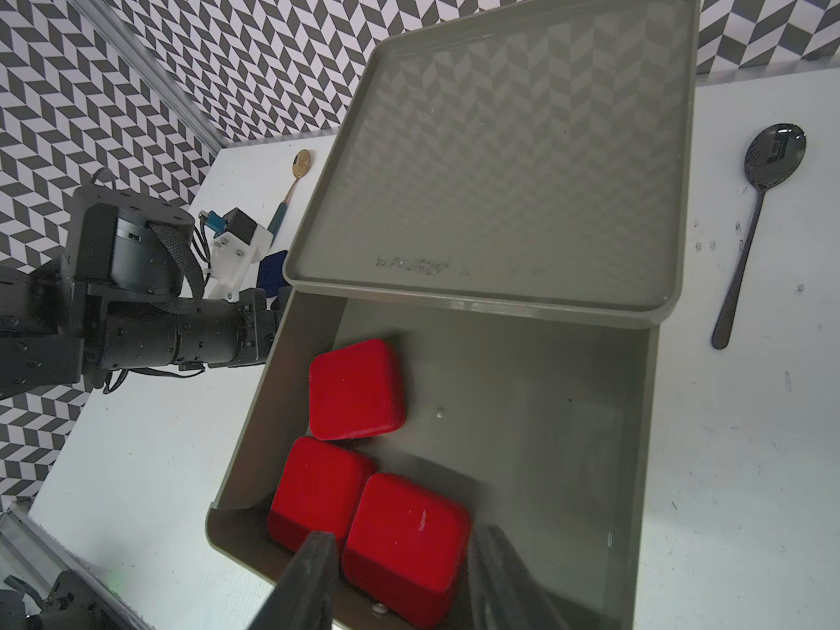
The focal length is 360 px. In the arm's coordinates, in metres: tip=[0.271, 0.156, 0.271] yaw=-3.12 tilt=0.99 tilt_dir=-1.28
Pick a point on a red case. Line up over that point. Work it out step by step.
Red case: at (405, 549)
Where the gripper would land: (502, 536)
Error right in the image: about -0.031 m
Error up in the image: about -0.005 m
Image right, in the arm's axes = (cos(yaw), sin(yaw)) = (cos(-3.12), sin(-3.12)) = (-1.000, -0.022)
Image up, in the arm's axes = (-sin(yaw), cos(yaw)) = (0.022, -1.000)
Move = error right * image right + error up * image up = -0.031 * (-1.000, -0.022) + (-0.005) * (0.022, -1.000) = (0.031, 0.006) m
New position = tip + move = (0.271, 0.156) + (0.031, 0.006) = (0.302, 0.162) m
Length of the move = sqrt(0.031^2 + 0.006^2) = 0.032 m
Already lined up (within 0.02 m)? 0.032 >= 0.02, so no
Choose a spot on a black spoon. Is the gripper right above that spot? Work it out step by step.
Black spoon: at (758, 216)
Where the gripper would land: (502, 536)
Error right in the image: about 0.251 m
Error up in the image: about 0.238 m
Image right, in the arm's axes = (cos(yaw), sin(yaw)) = (cos(-3.12), sin(-3.12)) = (-1.000, -0.022)
Image up, in the arm's axes = (-sin(yaw), cos(yaw)) = (0.022, -1.000)
Move = error right * image right + error up * image up = 0.251 * (-1.000, -0.022) + 0.238 * (0.022, -1.000) = (-0.246, -0.244) m
New position = tip + move = (0.271, 0.156) + (-0.246, -0.244) = (0.025, -0.088) m
Length of the move = sqrt((-0.246)^2 + (-0.244)^2) = 0.346 m
Lined up (within 0.02 m)? 0.346 >= 0.02, so no
